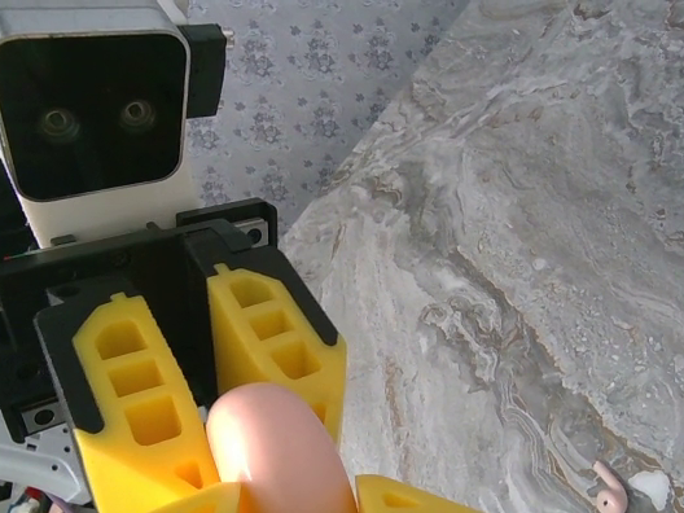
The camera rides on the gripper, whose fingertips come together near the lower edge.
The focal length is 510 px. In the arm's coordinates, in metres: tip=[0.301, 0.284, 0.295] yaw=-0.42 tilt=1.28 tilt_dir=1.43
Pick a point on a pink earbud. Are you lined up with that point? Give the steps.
Pink earbud: pixel (613, 494)
Spot straight below the gripper: (299, 502)
Offset right in the image ≈ 0.000 m
Offset up in the image ≈ 0.074 m
Image right, in the arm's axes = (cos(yaw), sin(yaw)) = (cos(-0.42), sin(-0.42)) = (0.913, -0.408)
Image up, in the arm's axes = (-sin(yaw), cos(yaw)) = (0.408, 0.913)
Move = offset right × image right + offset up × image up = 0.000 × (0.913, -0.408) + 0.074 × (0.408, 0.913) = (0.030, 0.068) m
Goal = tip + move = (0.301, 0.284) + (0.030, 0.068) = (0.331, 0.352) m
Distance to move = √(0.030² + 0.068²) = 0.074 m
Lined up (within 0.02 m)? 0.074 ≥ 0.02, so no
